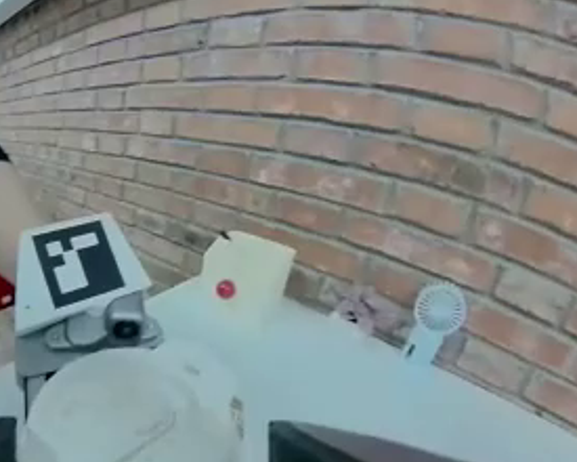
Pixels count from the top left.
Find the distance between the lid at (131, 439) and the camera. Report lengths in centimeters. 7.4
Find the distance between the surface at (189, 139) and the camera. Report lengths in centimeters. 61.8
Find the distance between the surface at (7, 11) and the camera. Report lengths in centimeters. 66.2
